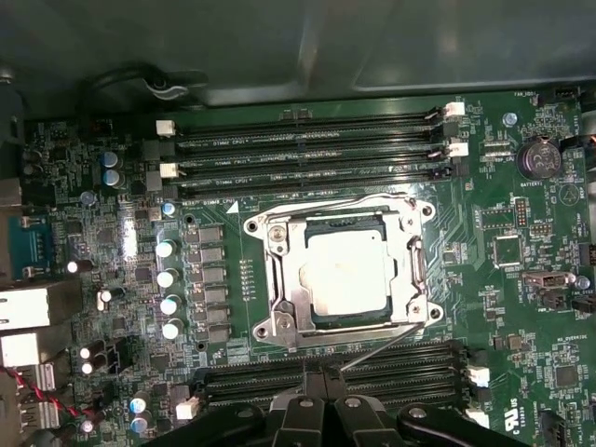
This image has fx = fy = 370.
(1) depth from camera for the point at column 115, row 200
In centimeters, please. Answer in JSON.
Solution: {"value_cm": 18.8}
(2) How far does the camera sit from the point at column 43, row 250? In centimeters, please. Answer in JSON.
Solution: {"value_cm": 18.2}
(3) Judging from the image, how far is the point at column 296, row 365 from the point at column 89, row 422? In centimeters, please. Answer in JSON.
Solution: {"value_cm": 10.4}
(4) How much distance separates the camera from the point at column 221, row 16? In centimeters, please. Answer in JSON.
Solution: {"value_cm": 11.9}
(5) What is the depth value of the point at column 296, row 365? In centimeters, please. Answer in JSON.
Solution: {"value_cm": 19.3}
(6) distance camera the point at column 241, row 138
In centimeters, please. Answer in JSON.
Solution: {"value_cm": 19.1}
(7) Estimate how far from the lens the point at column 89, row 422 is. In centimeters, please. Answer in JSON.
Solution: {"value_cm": 17.7}
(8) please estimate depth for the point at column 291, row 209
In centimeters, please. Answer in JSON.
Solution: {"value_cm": 19.4}
